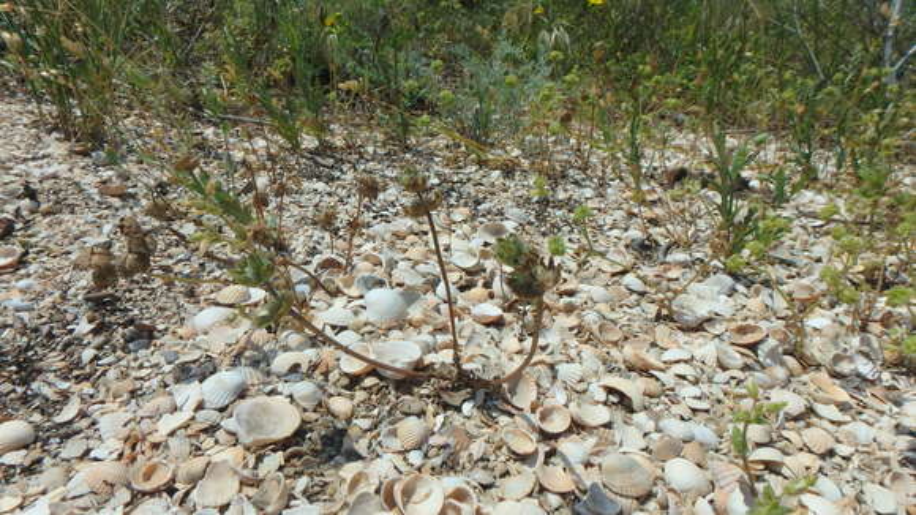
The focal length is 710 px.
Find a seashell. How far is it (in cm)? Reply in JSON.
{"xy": [264, 421], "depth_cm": 32.5}
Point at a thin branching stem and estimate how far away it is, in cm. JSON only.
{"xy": [447, 293], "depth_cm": 33.8}
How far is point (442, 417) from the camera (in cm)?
34.2
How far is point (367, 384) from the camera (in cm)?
35.5
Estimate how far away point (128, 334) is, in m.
0.38
